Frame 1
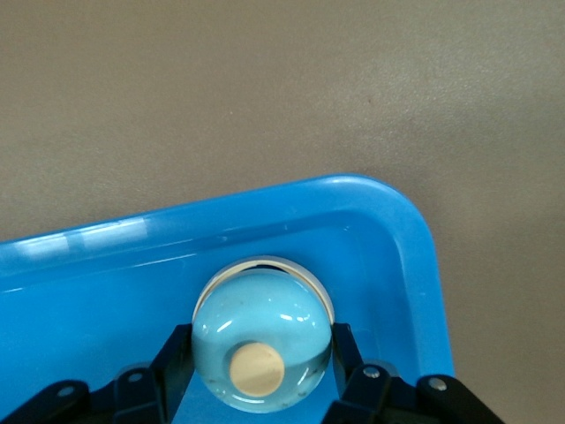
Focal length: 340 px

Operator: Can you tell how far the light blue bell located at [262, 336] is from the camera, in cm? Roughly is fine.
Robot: 13 centimeters
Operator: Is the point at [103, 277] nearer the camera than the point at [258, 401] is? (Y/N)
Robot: N
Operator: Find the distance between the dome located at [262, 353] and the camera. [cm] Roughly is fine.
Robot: 12 centimeters
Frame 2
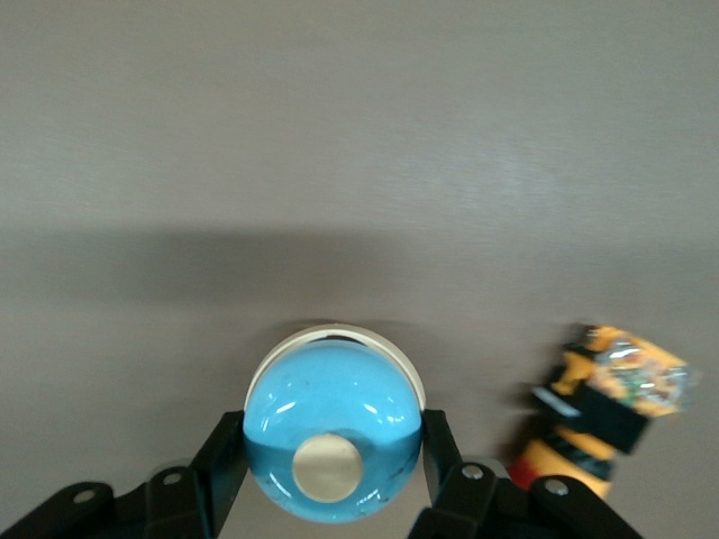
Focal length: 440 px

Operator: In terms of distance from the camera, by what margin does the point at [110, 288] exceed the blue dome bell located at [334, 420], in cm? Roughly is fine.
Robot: 5 centimeters
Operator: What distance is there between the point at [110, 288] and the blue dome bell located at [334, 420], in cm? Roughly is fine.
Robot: 11 centimeters
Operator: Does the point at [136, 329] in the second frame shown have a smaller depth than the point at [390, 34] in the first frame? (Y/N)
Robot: N
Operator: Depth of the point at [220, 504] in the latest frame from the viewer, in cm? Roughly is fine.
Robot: 12 centimeters
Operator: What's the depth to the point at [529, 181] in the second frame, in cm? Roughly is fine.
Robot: 17 centimeters
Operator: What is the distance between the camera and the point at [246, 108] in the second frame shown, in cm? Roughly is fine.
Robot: 17 centimeters
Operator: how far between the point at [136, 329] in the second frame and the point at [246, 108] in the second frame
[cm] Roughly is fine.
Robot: 10 centimeters
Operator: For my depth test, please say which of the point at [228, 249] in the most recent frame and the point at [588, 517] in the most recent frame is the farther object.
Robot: The point at [228, 249] in the most recent frame
